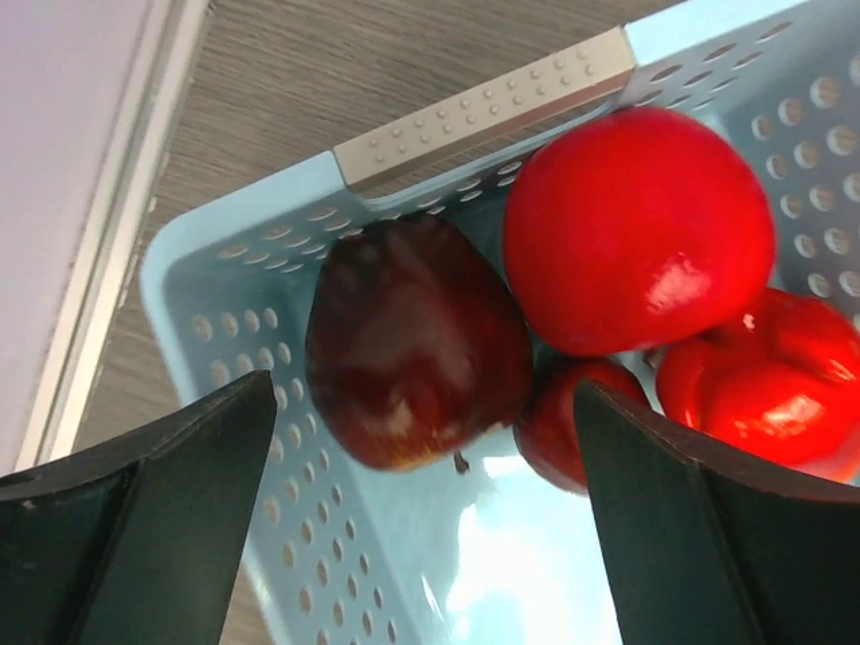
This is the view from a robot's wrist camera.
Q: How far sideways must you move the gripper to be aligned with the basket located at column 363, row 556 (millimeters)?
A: Something like 25 millimeters left.
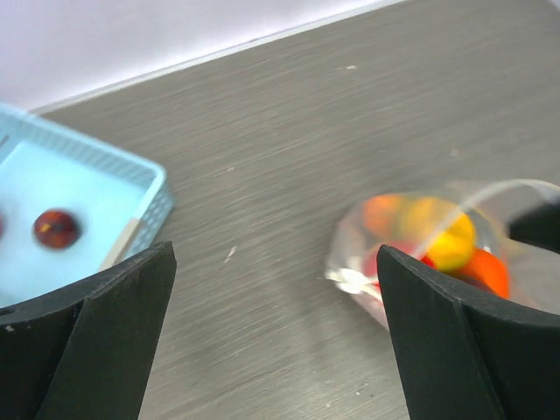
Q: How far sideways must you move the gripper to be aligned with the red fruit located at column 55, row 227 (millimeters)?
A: Something like 267 millimeters left.
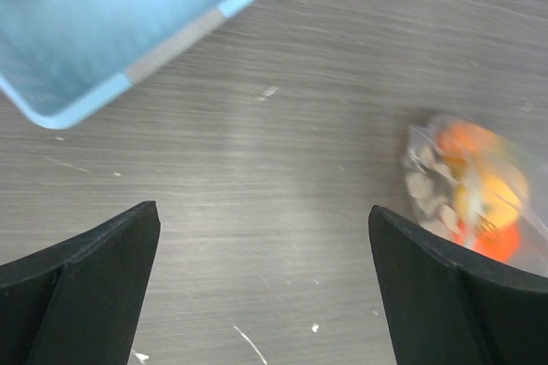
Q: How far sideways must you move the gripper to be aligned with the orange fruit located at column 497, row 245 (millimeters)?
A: Something like 209 millimeters right.
